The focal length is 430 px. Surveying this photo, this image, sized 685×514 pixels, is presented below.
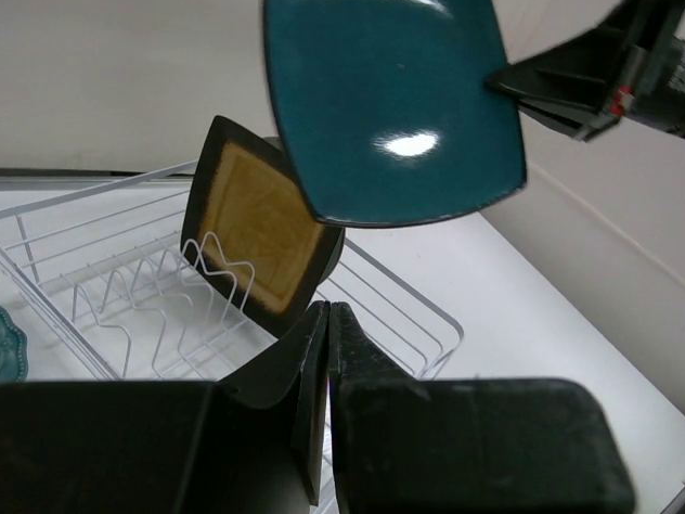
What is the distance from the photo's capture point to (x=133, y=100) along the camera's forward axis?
23.74 inches

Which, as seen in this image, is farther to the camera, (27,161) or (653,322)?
(653,322)

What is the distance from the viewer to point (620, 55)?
295 millimetres

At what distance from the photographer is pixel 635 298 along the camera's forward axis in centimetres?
76.6

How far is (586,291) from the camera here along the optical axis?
837 millimetres

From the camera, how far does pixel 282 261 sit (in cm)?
45.8

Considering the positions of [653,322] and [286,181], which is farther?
[653,322]

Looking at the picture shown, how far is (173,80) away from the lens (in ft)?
2.007

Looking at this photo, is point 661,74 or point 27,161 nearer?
point 661,74

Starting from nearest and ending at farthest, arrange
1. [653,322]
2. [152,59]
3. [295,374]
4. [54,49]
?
[295,374], [54,49], [152,59], [653,322]

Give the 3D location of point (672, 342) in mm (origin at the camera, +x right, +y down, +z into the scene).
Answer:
(574, 148, 724)

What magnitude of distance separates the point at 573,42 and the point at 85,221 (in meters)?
0.585

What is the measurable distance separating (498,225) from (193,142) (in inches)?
27.15

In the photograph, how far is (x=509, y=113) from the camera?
312 millimetres

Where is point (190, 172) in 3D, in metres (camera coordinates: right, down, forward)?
(-0.260, -0.143, 0.725)

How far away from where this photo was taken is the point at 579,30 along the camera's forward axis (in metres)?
0.784

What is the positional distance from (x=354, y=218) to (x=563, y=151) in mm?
761

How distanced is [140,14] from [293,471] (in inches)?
24.99

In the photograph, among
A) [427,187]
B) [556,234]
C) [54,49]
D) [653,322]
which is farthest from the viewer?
[556,234]

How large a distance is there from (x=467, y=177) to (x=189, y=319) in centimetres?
37.0

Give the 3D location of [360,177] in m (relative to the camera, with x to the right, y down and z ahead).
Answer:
(0.011, -0.050, 0.269)

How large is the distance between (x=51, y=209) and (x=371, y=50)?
49.6 cm

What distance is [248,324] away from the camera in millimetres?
531
